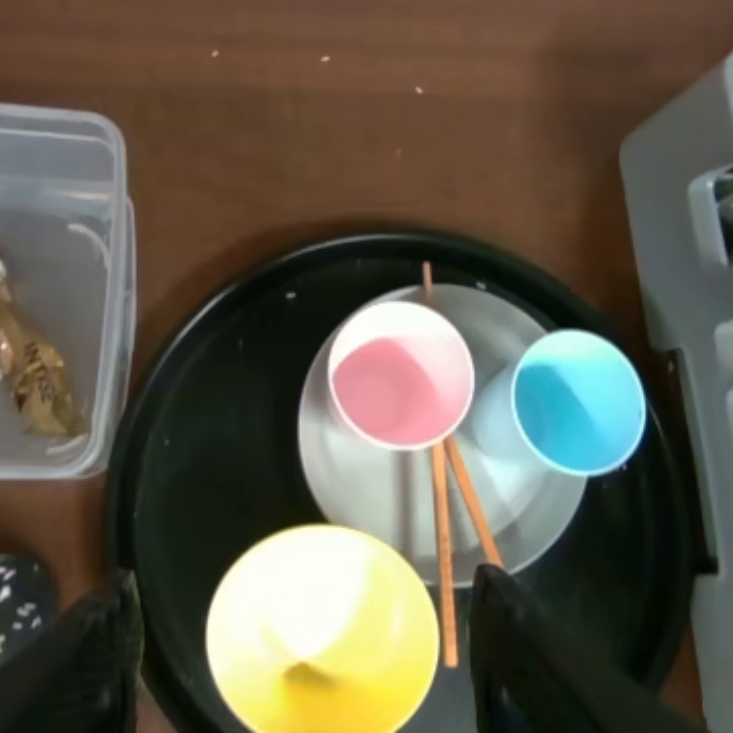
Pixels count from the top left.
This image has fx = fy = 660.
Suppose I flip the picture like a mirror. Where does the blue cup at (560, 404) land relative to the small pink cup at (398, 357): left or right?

left

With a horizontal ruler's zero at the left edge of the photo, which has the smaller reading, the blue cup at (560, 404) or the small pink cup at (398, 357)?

the small pink cup

